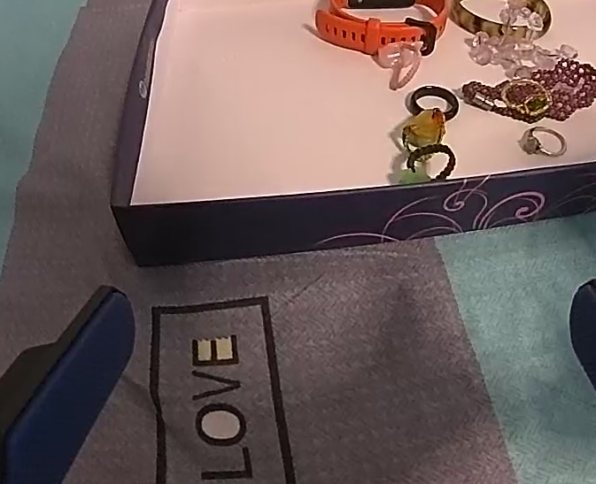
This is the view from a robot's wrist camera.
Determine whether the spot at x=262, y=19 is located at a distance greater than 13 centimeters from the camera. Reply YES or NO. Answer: YES.
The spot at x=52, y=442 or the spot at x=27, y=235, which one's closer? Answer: The spot at x=52, y=442.
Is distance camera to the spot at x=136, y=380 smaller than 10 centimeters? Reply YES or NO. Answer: NO.
